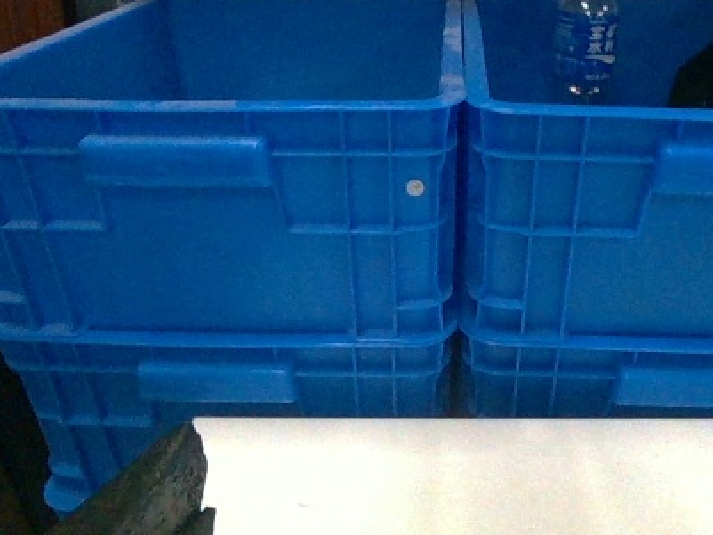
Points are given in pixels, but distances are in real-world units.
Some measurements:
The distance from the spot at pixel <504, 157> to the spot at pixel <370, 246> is 96 mm.
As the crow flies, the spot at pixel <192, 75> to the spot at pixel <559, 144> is 521 mm.
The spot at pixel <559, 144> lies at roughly 393 mm from the camera.
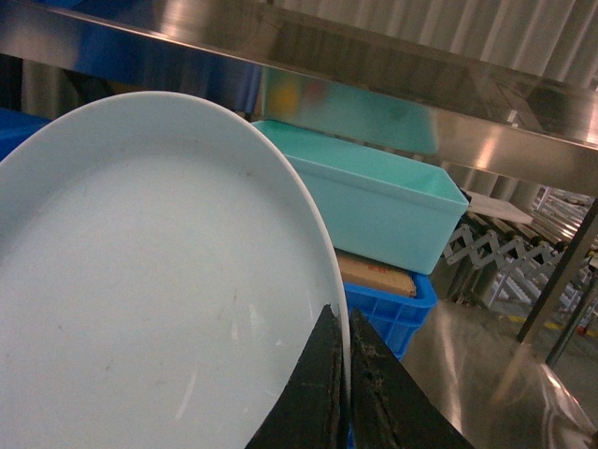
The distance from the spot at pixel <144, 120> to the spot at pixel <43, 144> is 43 mm.
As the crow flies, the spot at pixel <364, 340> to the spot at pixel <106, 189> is 119 mm.
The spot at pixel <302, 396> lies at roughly 68 mm from the camera.
